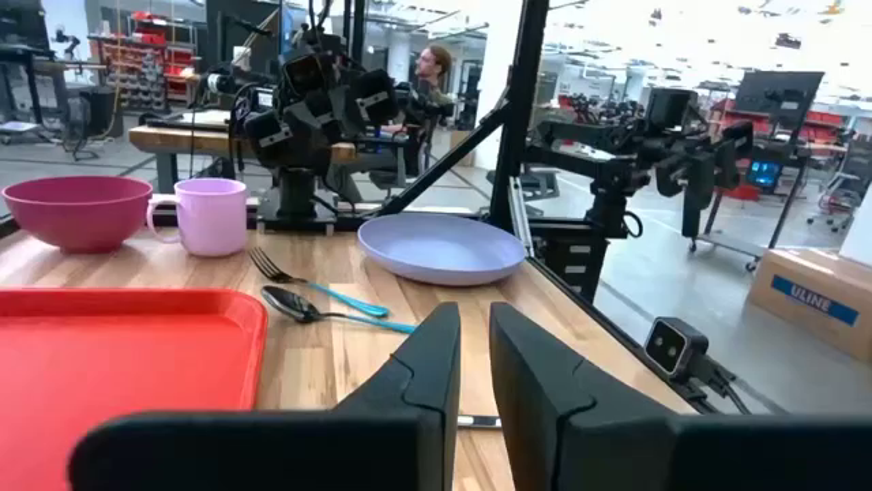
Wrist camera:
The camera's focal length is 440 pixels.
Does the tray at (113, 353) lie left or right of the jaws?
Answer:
Going by the photo, left.
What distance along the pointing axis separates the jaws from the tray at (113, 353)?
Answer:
Something like 0.221 m.
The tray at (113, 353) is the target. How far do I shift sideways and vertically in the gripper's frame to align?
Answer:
Go 0.287 m to the left and 0.154 m down.
